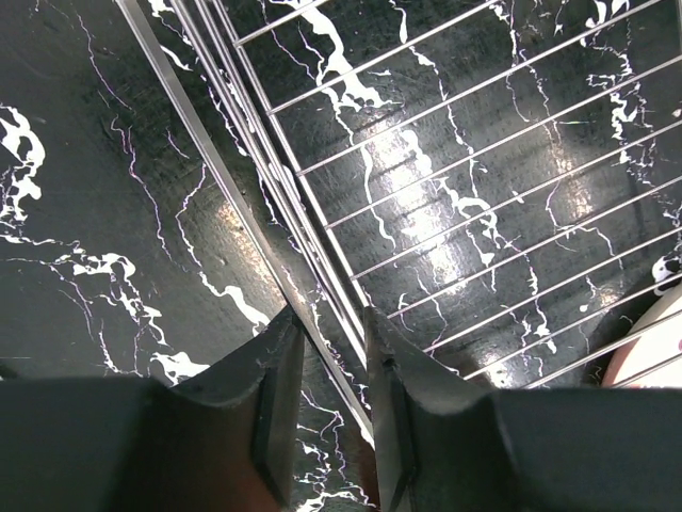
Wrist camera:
Q: distance from point [378, 210] to point [344, 130]?
A) 26 millimetres
B) 47 millimetres
A: B)
Q: How far apart are point [515, 110] and point [322, 385] in real space, point to point?
A) 108 millimetres
B) 197 millimetres
A: B)
Q: How far does the camera sit from point [322, 385]?
A) 265 millimetres
B) 492 millimetres
A: A)
Q: Distance between point [1, 219] and point [530, 243] please
A) 1324 millimetres
B) 618 millimetres
C) 288 millimetres
D) 2838 millimetres
A: C)
Q: For this image, is point [530, 243] less than 150 millimetres away from the camera?
A) No
B) Yes
A: A)
Q: How far away does point [55, 285] sit from the point where this was shot?
A) 220 millimetres
B) 156 millimetres
A: A)
